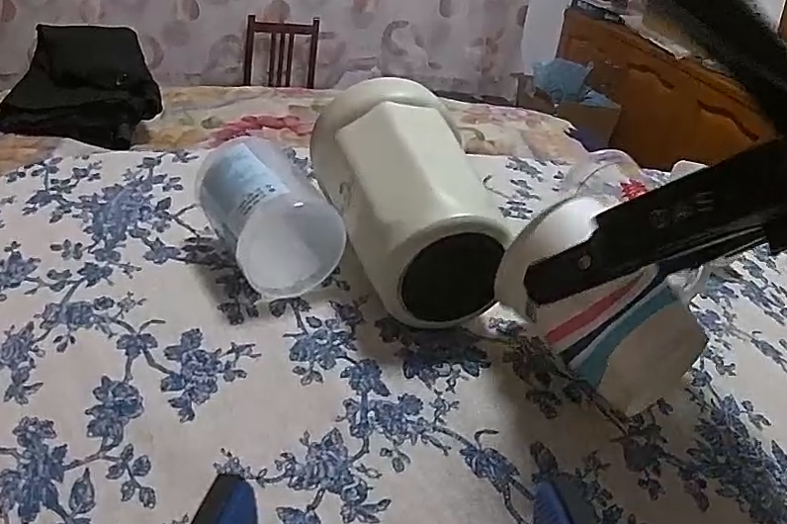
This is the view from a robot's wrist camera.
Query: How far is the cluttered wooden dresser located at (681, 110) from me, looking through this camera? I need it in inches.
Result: Roughly 64.6 in from the viewpoint.
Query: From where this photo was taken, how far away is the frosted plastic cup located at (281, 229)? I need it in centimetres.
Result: It's roughly 27.7 cm from the lens.
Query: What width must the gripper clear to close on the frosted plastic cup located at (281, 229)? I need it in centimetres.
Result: About 5.1 cm, judging by the image.
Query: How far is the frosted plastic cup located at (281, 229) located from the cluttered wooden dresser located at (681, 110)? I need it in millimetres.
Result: It's about 1766 mm.
